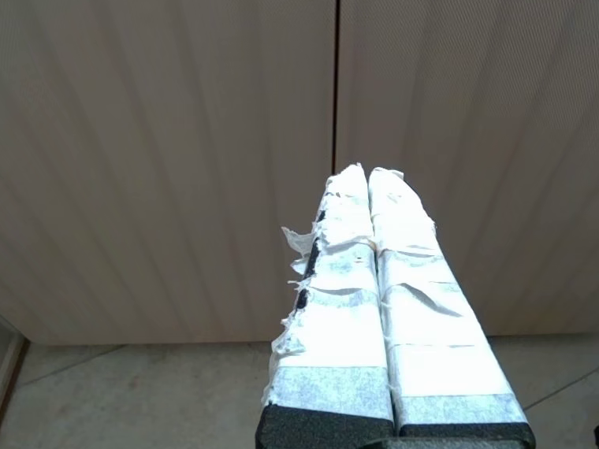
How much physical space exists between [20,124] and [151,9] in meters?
0.156

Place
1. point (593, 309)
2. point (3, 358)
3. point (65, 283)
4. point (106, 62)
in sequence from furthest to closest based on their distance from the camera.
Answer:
point (3, 358) → point (593, 309) → point (65, 283) → point (106, 62)

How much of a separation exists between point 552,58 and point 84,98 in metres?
0.329

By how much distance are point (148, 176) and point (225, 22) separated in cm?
17.1

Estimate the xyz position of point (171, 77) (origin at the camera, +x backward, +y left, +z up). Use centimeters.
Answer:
(-35.6, 8.8, 10.1)

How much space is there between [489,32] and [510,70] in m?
0.038

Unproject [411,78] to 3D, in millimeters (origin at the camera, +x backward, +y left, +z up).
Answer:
(-355, -78, 103)

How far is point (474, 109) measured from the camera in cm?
37.9

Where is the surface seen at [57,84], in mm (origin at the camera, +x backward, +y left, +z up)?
(-363, 168, 98)

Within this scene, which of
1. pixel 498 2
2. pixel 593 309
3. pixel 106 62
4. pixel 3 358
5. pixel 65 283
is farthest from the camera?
pixel 3 358

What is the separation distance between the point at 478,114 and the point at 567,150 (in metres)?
0.095

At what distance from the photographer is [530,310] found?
26.42 inches

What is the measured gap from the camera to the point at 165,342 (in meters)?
0.743

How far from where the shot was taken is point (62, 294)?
2.049ft

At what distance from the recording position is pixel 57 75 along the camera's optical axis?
356 millimetres

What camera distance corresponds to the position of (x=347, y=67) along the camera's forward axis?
1.142 feet

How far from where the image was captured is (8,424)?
2.424 feet

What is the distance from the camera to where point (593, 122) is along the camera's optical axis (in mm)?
390

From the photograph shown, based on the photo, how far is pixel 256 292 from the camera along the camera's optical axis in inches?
24.31

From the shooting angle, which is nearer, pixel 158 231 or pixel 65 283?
pixel 158 231

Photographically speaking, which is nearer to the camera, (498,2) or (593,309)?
(498,2)

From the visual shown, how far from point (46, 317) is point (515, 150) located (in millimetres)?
596

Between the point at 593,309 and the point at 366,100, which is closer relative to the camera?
the point at 366,100
